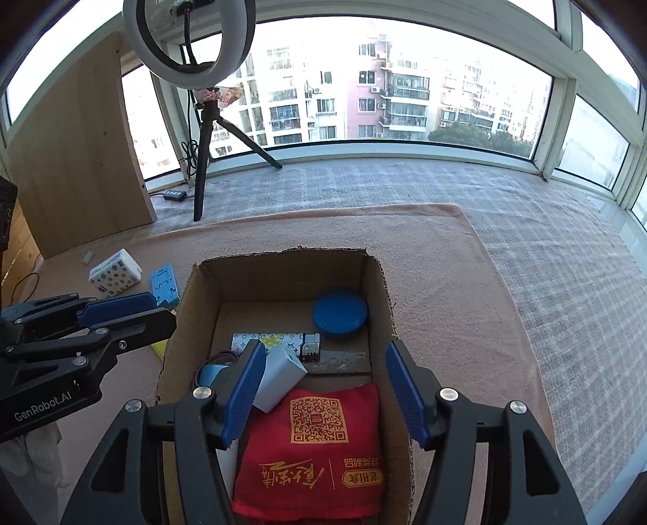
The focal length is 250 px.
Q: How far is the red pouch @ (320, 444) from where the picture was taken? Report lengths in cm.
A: Roughly 12.9 cm.
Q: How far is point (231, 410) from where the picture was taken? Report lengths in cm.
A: Roughly 7.1 cm.
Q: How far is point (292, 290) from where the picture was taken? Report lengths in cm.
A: Roughly 24.5 cm.
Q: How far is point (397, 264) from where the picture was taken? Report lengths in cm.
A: Roughly 28.3 cm.
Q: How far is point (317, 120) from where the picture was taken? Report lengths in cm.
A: Roughly 43.5 cm.
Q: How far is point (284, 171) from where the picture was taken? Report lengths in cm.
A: Roughly 44.9 cm.
